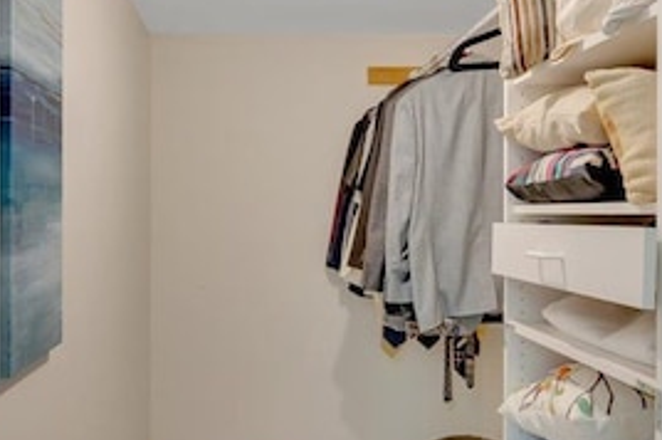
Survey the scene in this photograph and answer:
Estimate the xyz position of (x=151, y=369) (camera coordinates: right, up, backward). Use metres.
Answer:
(-0.92, -0.75, -3.59)

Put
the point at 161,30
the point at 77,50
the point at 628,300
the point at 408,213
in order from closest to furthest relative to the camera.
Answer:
the point at 628,300, the point at 77,50, the point at 408,213, the point at 161,30

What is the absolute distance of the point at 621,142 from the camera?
1.38 m

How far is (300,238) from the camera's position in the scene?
3.70 metres

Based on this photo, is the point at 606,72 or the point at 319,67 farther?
the point at 319,67

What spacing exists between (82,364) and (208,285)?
1617 millimetres

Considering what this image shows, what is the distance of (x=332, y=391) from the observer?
12.2 ft

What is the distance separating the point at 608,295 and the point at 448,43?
103 inches

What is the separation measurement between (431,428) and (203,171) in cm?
173

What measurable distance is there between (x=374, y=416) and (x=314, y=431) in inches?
12.1

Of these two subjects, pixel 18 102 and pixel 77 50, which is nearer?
pixel 18 102

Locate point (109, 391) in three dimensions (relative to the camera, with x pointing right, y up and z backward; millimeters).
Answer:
(-785, -603, -2483)

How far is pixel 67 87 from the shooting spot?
186 cm

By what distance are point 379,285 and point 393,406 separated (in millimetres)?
1045

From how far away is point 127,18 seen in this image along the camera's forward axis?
9.48 feet

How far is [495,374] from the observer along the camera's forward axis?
3.80 meters

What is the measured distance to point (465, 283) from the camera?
2.79 meters

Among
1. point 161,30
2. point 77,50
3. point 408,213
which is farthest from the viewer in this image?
point 161,30

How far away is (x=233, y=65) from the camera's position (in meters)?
3.64

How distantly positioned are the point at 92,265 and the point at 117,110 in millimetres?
715

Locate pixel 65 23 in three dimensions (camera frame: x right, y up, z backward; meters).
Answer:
(-0.70, 0.51, -1.83)

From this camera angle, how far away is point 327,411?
3.70 m

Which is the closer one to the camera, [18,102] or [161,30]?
[18,102]
